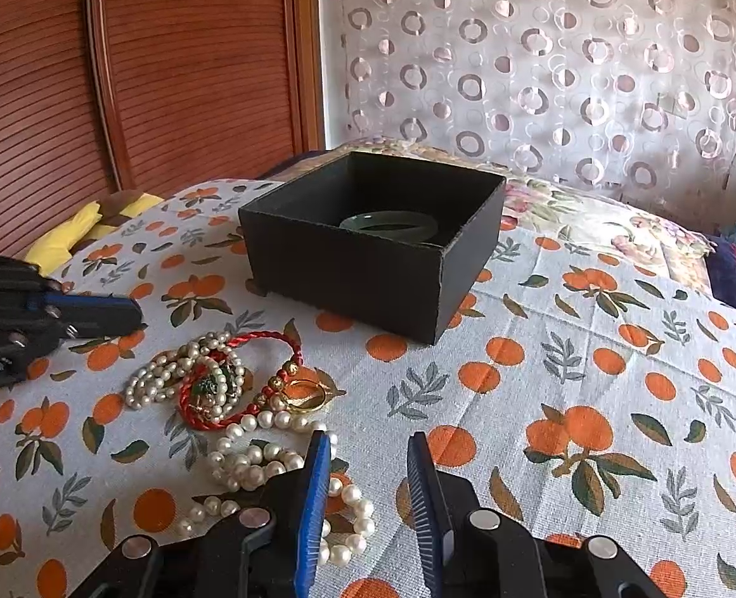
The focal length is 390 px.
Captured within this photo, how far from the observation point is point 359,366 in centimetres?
19.1

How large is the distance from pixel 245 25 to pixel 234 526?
1.295 m

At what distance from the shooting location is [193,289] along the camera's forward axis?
0.254m

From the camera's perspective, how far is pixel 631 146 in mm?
1506

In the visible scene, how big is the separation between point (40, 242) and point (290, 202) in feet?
1.555

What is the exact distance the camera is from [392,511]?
0.129 meters

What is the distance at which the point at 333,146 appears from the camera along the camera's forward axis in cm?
233.1

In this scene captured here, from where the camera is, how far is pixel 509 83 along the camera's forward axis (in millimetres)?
1669

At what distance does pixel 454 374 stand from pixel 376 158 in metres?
0.184

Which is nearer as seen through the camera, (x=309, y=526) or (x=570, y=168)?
(x=309, y=526)

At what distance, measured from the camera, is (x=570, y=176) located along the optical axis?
177.0 cm

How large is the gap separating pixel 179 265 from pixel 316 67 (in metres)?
2.149

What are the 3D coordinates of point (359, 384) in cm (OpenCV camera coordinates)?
(-0.4, 4.0, 18.1)

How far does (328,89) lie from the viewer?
2130mm

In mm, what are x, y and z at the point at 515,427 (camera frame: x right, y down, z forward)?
(65, 55, 157)

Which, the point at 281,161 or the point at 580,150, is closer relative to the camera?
the point at 281,161

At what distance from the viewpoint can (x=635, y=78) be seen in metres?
1.310

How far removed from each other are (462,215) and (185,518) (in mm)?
251

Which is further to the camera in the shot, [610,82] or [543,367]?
[610,82]

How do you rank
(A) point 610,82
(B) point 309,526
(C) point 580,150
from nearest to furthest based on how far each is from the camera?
(B) point 309,526 → (A) point 610,82 → (C) point 580,150

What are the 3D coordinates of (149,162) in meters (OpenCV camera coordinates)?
(-0.548, -0.363, 0.840)

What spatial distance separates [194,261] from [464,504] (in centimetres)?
27.3

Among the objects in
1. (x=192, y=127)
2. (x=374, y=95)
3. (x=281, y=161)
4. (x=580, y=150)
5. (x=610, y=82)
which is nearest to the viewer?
(x=192, y=127)
